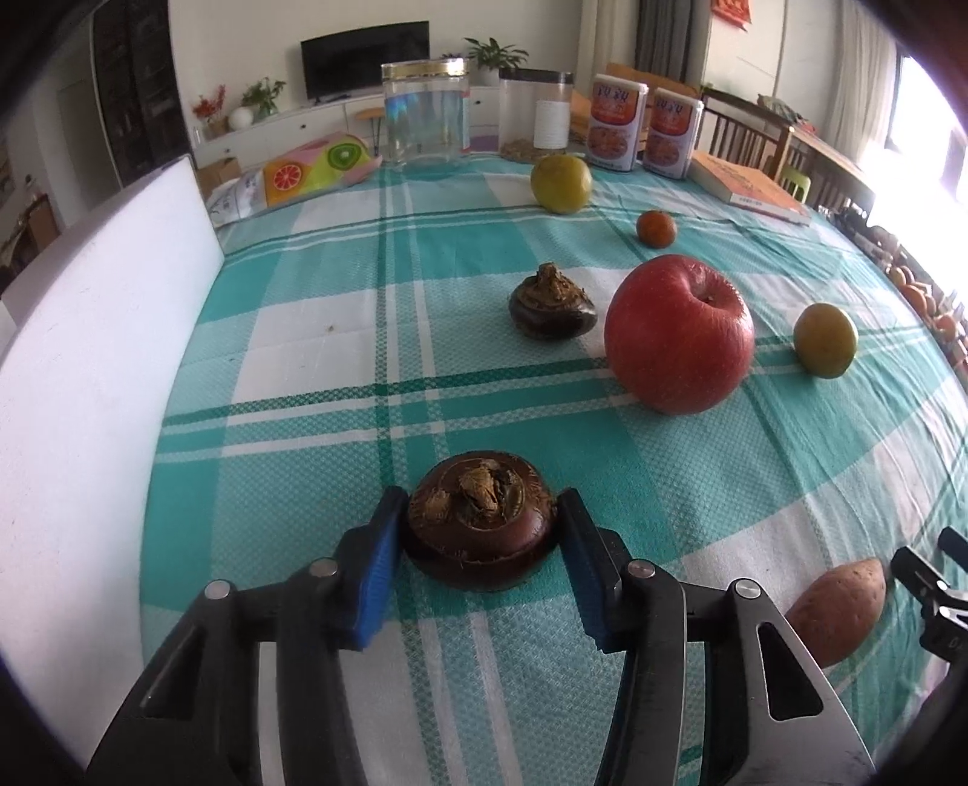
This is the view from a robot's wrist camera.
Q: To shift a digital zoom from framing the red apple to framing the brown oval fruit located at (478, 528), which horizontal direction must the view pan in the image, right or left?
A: left
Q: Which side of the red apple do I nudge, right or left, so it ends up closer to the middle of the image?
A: right
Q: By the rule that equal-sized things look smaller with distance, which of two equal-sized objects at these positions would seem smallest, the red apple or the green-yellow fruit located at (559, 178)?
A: the green-yellow fruit
